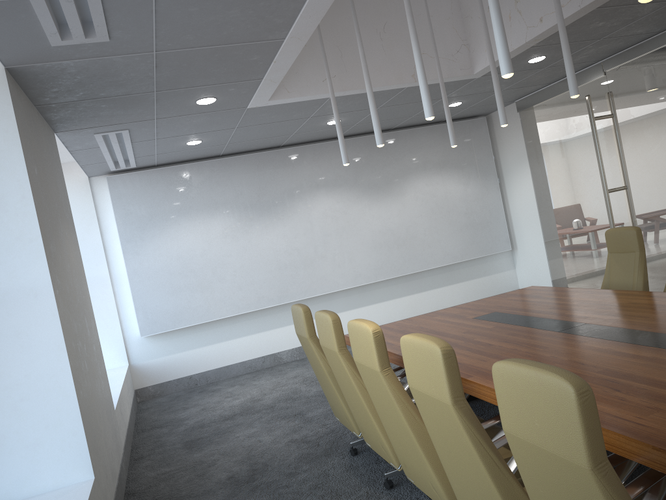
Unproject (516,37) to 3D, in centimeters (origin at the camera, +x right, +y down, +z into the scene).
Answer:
(196, -228, 619)

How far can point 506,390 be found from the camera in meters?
1.96

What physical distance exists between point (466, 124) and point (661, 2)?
483cm

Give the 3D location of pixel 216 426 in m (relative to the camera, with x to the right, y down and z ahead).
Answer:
(-1.37, 2.06, 6.76)

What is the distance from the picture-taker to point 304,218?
31.1 feet

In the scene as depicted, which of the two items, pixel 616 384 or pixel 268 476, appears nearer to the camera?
pixel 616 384

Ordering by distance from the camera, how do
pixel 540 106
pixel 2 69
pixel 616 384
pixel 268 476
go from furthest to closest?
1. pixel 540 106
2. pixel 268 476
3. pixel 2 69
4. pixel 616 384

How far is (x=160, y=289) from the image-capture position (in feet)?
28.8

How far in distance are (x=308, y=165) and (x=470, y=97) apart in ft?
9.06

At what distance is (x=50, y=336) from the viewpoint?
3970 millimetres

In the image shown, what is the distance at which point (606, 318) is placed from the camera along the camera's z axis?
437 cm

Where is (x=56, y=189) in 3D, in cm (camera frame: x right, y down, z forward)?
(-246, -54, 513)

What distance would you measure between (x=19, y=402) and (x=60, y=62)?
2.36 metres

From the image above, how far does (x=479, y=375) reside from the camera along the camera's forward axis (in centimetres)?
358

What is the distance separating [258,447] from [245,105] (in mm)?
3608

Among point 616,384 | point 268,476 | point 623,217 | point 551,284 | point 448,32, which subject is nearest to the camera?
point 616,384

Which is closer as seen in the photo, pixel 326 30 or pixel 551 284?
pixel 326 30

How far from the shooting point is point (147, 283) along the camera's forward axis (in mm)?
8725

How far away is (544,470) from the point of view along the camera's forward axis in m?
1.88

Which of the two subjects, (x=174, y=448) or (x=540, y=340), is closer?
(x=540, y=340)

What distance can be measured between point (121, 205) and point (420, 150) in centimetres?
504

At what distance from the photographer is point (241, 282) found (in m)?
9.14

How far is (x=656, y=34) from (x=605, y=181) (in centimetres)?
197
